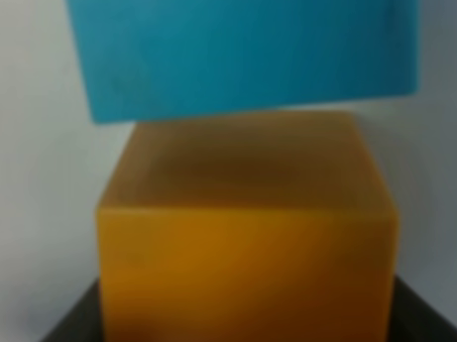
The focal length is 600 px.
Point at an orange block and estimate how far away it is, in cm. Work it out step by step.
Pixel: (248, 226)
Opposite edges: (99, 243), (396, 243)
Apparent span = 396 - 99 = 297 px
True span ≈ 4.0 cm
Distance from the camera = focal length * true span / apparent span = 600 * 4.0 / 297 = 8.1 cm
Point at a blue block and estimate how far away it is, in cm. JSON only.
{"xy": [212, 6], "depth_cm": 7.0}
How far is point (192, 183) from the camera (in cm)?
8.4
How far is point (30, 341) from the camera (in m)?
0.099
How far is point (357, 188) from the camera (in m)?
0.084
